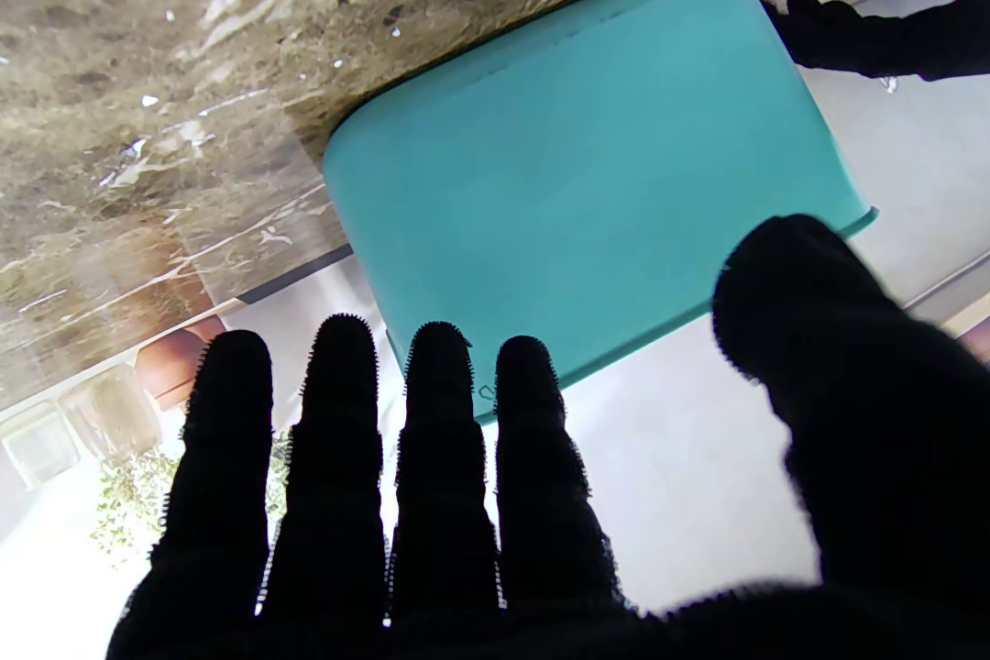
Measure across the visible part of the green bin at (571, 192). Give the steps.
Real span: about 22.4 cm
Opposite edges: (374, 293), (796, 69)
Apparent span = sqrt((796 - 374)^2 + (293 - 69)^2) = 478 px
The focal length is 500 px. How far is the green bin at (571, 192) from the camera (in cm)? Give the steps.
Depth = focal length * real span / apparent span = 500 * 22.4 / 478 = 23.4 cm
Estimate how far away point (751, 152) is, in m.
0.223
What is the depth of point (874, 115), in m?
0.675
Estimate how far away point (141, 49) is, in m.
0.129
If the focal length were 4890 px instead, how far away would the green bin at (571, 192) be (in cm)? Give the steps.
Depth = focal length * real span / apparent span = 4890 * 22.4 / 478 = 229.2 cm
